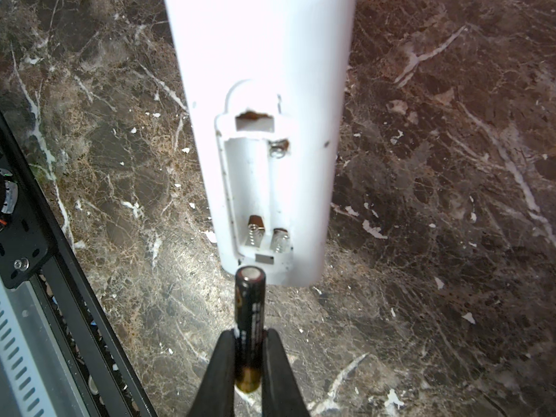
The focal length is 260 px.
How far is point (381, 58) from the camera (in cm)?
23.0
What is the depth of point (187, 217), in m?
0.253
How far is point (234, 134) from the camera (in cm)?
7.7
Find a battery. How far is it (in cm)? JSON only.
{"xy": [250, 287], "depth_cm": 7.8}
